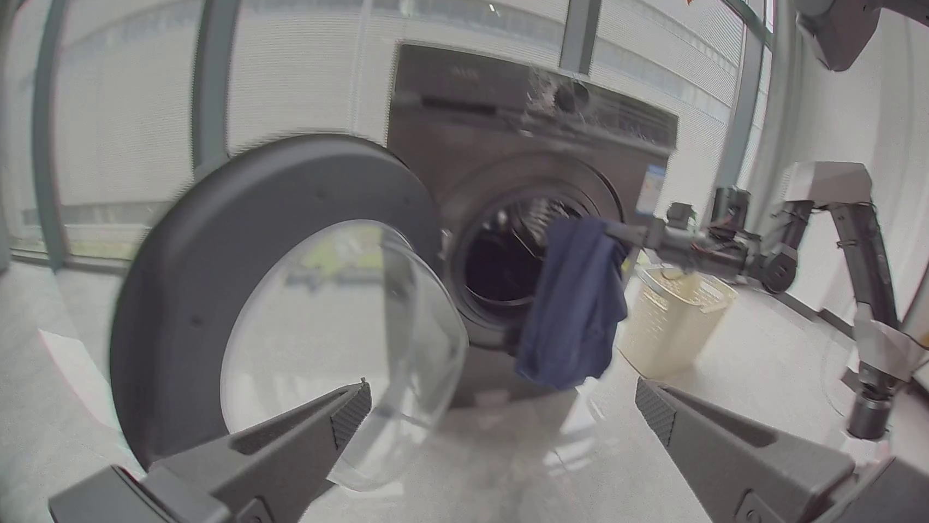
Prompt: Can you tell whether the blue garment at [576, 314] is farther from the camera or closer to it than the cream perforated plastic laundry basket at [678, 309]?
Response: Closer.

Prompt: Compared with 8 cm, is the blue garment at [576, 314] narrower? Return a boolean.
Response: False

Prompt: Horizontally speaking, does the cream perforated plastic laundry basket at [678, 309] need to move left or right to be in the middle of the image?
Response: Left.

